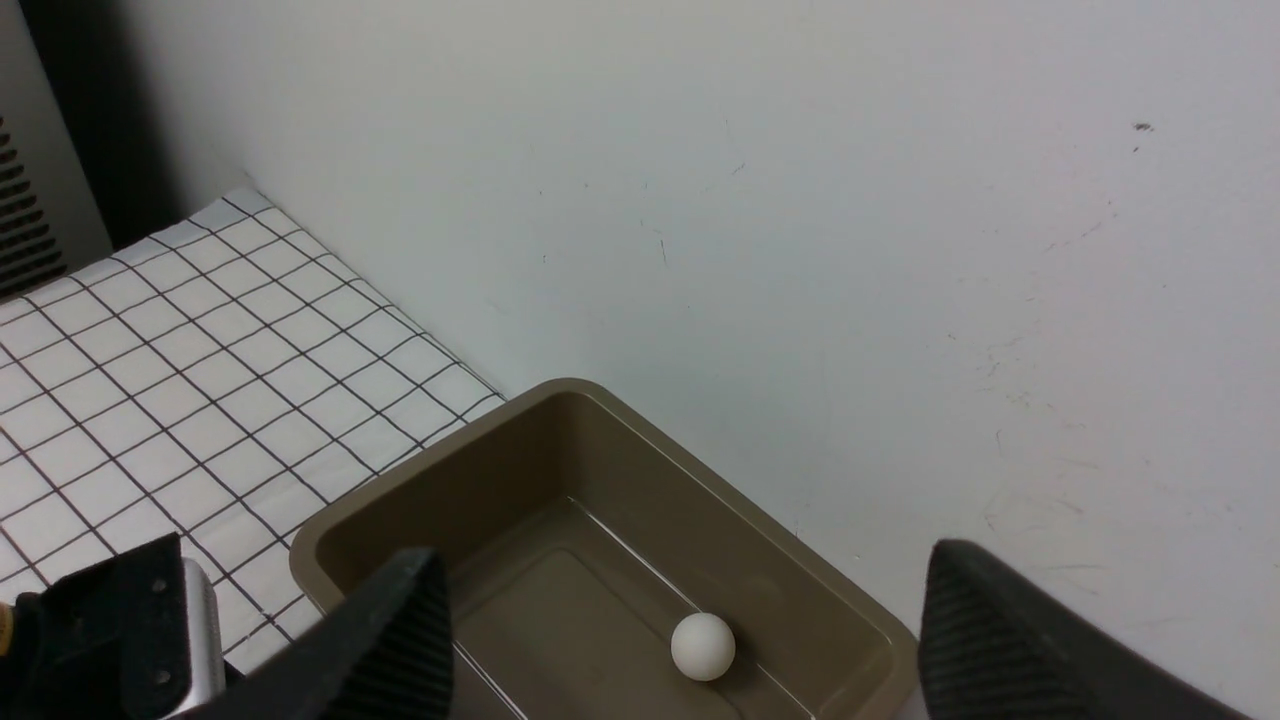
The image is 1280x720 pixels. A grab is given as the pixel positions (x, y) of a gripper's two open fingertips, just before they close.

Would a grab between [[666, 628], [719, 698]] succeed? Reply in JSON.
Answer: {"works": true}

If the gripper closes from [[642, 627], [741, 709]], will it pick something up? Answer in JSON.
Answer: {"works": true}

